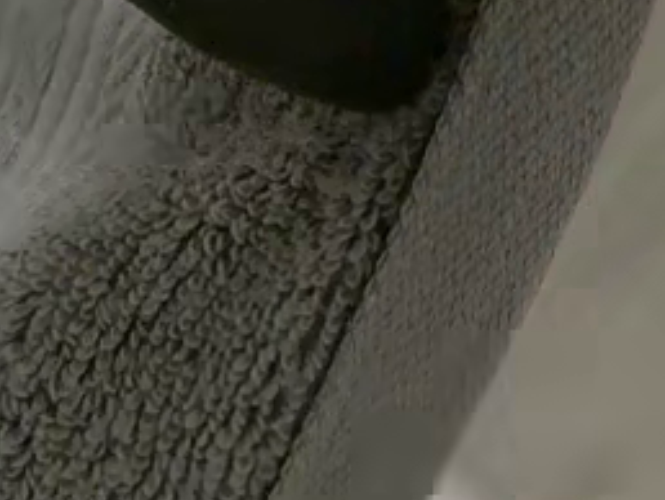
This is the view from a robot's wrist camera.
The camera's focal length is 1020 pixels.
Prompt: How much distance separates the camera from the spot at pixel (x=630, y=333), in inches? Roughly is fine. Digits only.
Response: 22

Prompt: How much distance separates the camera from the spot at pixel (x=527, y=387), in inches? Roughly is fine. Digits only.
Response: 23

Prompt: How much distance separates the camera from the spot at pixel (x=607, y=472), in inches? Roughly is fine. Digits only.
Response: 22

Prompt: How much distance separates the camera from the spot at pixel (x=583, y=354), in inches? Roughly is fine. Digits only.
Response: 23

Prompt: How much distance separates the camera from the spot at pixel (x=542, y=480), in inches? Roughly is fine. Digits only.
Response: 23

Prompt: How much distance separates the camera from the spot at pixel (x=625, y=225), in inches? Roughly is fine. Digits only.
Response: 22

